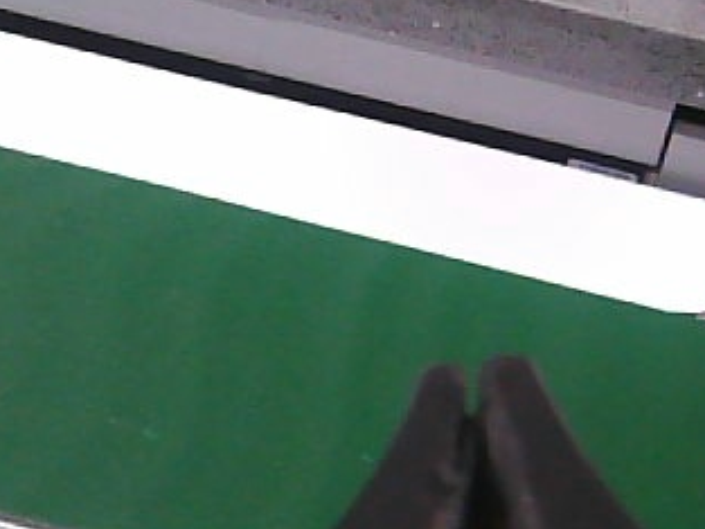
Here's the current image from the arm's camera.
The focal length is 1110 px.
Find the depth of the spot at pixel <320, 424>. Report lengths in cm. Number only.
34.9
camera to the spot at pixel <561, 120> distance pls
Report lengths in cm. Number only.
58.7
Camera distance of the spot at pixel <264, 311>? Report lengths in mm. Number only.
384
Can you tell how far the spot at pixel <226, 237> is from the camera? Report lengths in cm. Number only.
41.2
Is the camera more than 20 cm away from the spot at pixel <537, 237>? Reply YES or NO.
YES.
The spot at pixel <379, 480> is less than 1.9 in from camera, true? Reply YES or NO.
NO.
